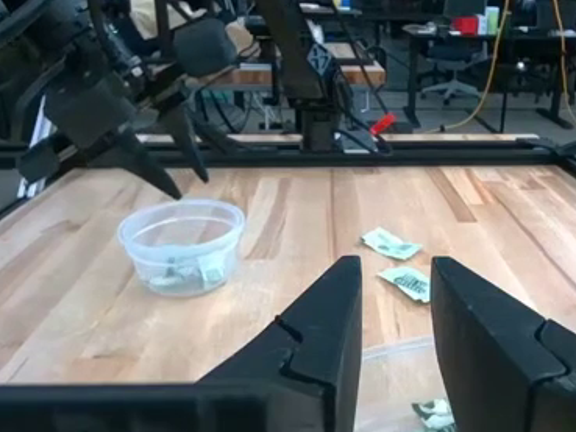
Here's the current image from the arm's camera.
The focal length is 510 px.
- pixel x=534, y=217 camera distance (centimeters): 56.2
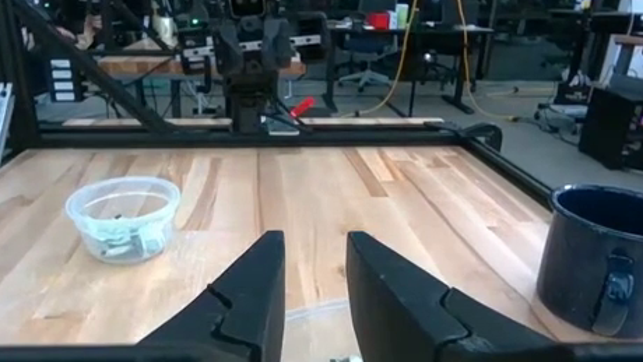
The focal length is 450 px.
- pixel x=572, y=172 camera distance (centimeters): 299.6
